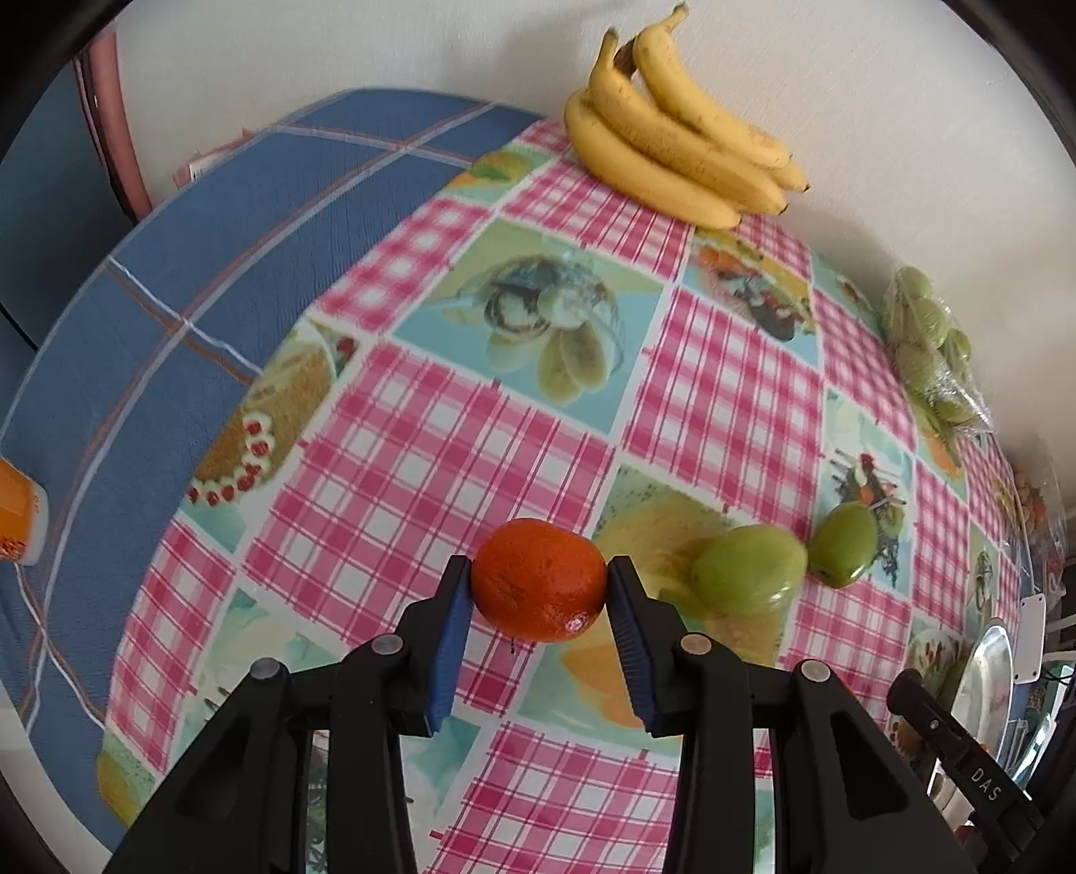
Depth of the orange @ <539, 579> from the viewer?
Around 0.103 m.
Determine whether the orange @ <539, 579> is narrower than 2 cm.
No.
